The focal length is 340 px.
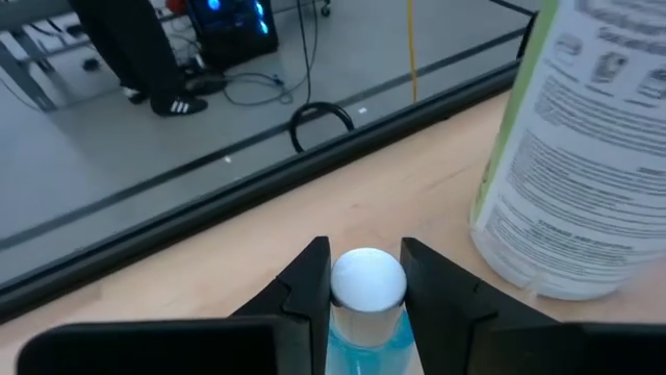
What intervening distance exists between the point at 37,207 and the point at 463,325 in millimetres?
2006

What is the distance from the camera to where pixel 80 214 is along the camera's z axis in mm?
1470

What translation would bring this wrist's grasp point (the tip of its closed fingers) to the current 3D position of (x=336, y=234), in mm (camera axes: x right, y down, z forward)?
(-9, 15, 151)

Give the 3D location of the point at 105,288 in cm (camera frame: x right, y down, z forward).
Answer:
(-17.1, 7.2, 24.8)

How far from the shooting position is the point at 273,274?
243 mm

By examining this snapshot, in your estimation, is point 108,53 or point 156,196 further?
point 108,53

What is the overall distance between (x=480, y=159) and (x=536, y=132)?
150mm

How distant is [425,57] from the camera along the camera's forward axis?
2052 millimetres

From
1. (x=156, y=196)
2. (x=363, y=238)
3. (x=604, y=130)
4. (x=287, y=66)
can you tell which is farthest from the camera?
(x=287, y=66)

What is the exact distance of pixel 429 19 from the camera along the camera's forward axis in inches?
93.62

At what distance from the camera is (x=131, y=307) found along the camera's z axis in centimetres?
23.5

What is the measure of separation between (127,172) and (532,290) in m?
1.812

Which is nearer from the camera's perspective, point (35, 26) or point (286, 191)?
point (286, 191)

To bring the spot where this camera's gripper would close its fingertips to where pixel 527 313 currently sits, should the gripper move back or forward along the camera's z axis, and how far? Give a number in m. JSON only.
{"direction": "back", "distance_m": 0.049}

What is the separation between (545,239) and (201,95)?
83.86 inches

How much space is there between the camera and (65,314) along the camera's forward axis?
0.236 meters

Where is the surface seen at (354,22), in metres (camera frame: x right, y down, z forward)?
(0.136, -1.228, 2.449)

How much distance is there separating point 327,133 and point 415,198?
4.572ft

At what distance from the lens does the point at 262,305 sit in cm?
6.4

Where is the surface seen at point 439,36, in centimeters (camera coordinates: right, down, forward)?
(68.2, -100.9, 219.9)

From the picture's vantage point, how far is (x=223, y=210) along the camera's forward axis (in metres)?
0.272

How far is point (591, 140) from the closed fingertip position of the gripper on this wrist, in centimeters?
10.2

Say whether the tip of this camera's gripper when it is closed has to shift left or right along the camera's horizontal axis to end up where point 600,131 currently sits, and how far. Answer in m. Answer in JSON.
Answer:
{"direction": "right", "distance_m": 0.092}

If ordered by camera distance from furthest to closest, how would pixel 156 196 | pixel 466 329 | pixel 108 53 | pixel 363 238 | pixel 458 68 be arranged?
pixel 458 68
pixel 108 53
pixel 156 196
pixel 363 238
pixel 466 329

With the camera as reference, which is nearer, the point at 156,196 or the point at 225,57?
the point at 156,196

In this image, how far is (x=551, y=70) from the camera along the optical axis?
0.135 meters

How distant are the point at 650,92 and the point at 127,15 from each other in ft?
6.453
